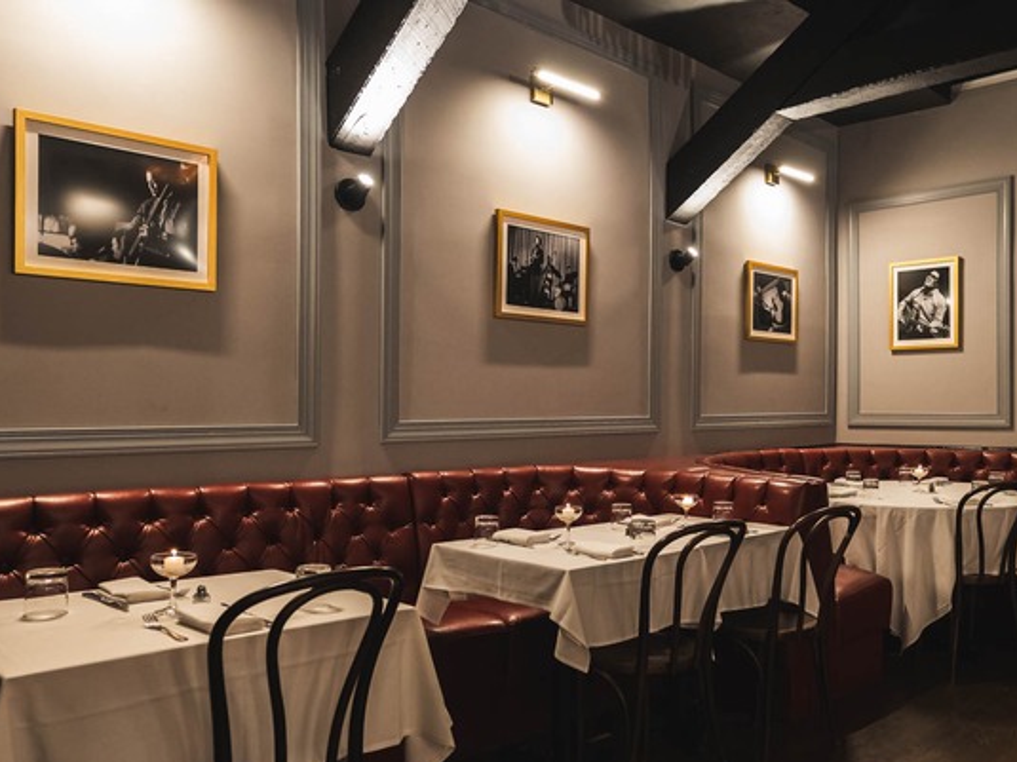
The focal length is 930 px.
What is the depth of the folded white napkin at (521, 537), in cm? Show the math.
Edge pixels: (492, 534), (556, 538)
Real size across the view: about 24.3 cm
Size in the image = sqrt((556 - 492)^2 + (538 - 534)^2) = 64 px
Distance from the camera = focal length * real size / size in the image = 930 * 24.3 / 64 = 353.1 cm
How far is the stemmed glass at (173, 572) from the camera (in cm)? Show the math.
Edge pixels: (173, 548), (173, 613)
Real size across the view: about 16.6 cm
Size in the image = 613 - 548 = 65 px
Distance from the camera = focal length * real size / size in the image = 930 * 16.6 / 65 = 237.5 cm
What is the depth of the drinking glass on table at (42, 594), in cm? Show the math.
Edge pixels: (45, 567), (45, 621)
Real size across the view: about 13.4 cm
Size in the image = 621 - 567 = 54 px
Distance from the camera = focal length * real size / size in the image = 930 * 13.4 / 54 = 230.8 cm
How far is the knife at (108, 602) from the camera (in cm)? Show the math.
Edge pixels: (81, 593), (129, 610)
Real size across the view: about 13.1 cm
Size in the image = sqrt((129 - 81)^2 + (610 - 593)^2) = 51 px
Distance from the camera = focal length * real size / size in the image = 930 * 13.1 / 51 = 238.9 cm
